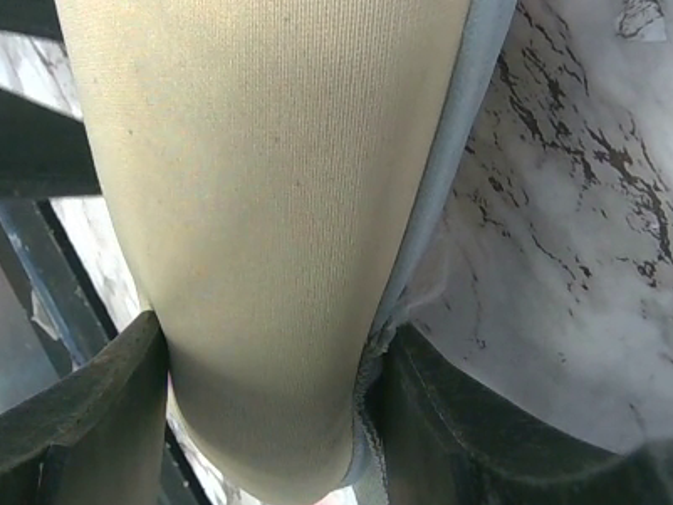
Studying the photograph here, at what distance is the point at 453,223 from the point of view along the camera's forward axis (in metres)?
0.13

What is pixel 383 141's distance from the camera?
3.24 inches

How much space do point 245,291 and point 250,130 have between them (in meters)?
0.03

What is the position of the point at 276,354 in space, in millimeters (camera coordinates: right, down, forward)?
(-10, 17, 107)

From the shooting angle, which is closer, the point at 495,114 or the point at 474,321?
the point at 495,114

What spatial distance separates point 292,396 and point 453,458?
0.05 m

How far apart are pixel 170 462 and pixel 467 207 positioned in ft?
0.88

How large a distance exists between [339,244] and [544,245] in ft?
0.15

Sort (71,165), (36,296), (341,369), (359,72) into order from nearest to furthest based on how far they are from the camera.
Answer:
(359,72) → (341,369) → (71,165) → (36,296)

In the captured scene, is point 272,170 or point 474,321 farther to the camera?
point 474,321

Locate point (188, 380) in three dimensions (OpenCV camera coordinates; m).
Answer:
(-0.028, 0.024, 0.122)

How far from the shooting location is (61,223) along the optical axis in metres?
0.32

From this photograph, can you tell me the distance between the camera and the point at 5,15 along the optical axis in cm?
12.7

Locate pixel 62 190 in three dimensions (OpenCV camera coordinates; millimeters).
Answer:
(-68, -15, 160)

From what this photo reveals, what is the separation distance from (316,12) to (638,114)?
0.182 ft

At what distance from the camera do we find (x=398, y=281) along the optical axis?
0.341ft

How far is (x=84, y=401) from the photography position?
0.300ft

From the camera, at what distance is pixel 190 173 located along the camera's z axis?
0.293 feet

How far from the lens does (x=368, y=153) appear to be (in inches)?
3.27

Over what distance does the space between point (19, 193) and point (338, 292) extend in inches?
3.84

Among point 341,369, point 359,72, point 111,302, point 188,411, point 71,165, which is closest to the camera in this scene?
point 359,72

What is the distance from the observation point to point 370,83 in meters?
0.08

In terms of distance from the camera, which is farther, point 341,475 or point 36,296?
point 36,296
